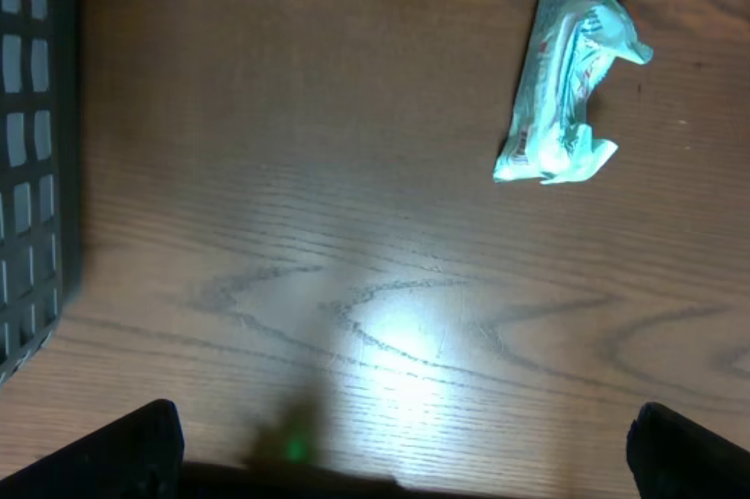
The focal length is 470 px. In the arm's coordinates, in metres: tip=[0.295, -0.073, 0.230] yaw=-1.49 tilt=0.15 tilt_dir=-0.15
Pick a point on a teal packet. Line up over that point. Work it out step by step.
Teal packet: at (583, 34)
Going straight down, the gripper lands at: (390, 204)
Gap right in the picture ≈ 0.101 m
Gap up in the picture ≈ 0.102 m
Picture right, in the arm's axes = (cos(yaw), sin(yaw)) = (cos(-1.49), sin(-1.49)) = (0.081, -0.997)
Picture up, in the arm's axes = (-sin(yaw), cos(yaw)) = (0.997, 0.081)
Move = gap right × picture right + gap up × picture up = 0.101 × (0.081, -0.997) + 0.102 × (0.997, 0.081) = (0.110, -0.092) m
Goal = tip + move = (0.295, -0.073) + (0.110, -0.092) = (0.405, -0.165) m
Length of the move = √(0.110² + (-0.092)²) = 0.143 m
Lined up already (within 0.02 m)? 0.143 ≥ 0.02, so no
